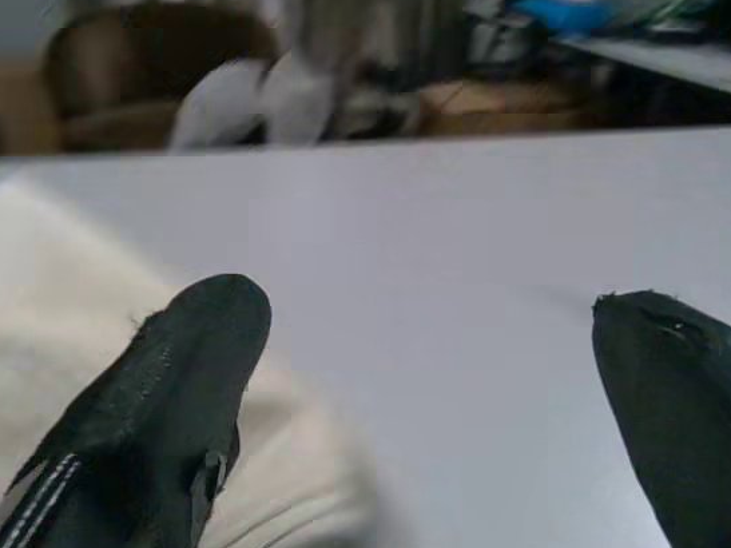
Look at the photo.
The distance from the camera to the spot at pixel 124,427 is 61 millimeters.
Of the spot at pixel 209,469 and the spot at pixel 263,334, the lower depth value goes to the spot at pixel 209,469.
Checking the spot at pixel 124,364 against the spot at pixel 254,361, the one with less depth is the spot at pixel 124,364.
